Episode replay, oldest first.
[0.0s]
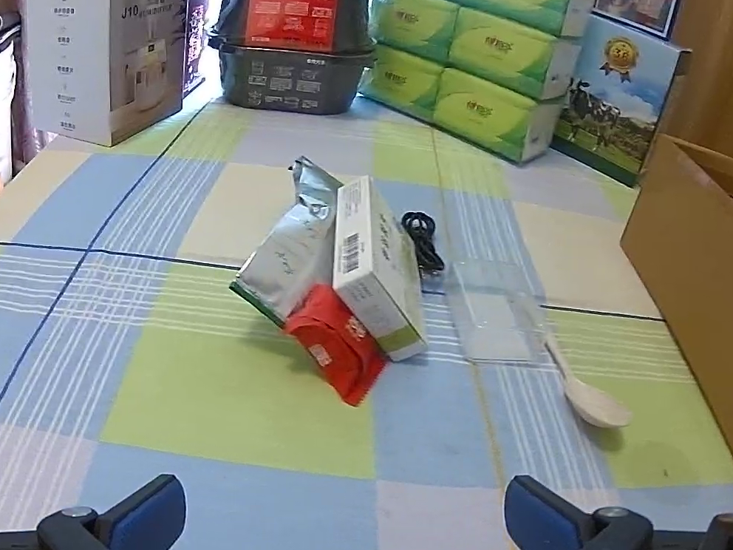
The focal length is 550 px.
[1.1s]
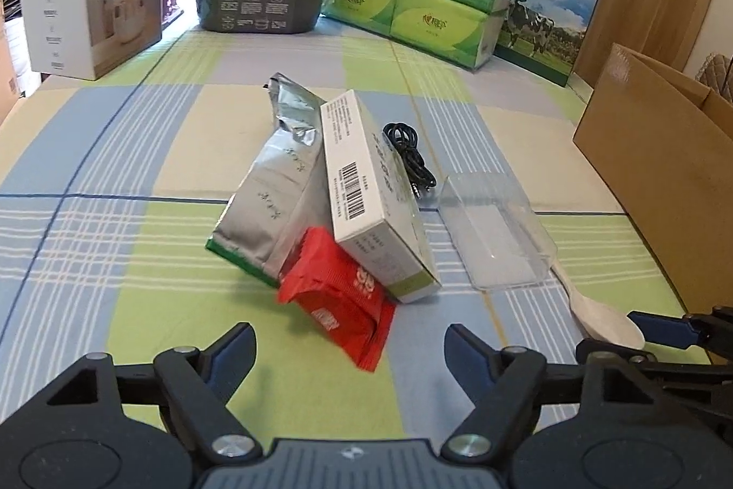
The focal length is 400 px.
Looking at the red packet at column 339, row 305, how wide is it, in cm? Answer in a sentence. Side to side, the width of the red packet at column 339, row 305 is about 3.4 centimetres.
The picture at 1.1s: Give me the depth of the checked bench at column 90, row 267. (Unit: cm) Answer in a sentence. The estimated depth of the checked bench at column 90, row 267 from the camera is 20.6 centimetres.
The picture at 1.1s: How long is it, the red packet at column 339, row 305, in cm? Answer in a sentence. The object referred to as the red packet at column 339, row 305 is roughly 6.5 centimetres long.
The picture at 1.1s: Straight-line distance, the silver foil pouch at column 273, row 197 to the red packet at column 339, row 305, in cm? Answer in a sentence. The silver foil pouch at column 273, row 197 and the red packet at column 339, row 305 sit about 6.4 centimetres from each other.
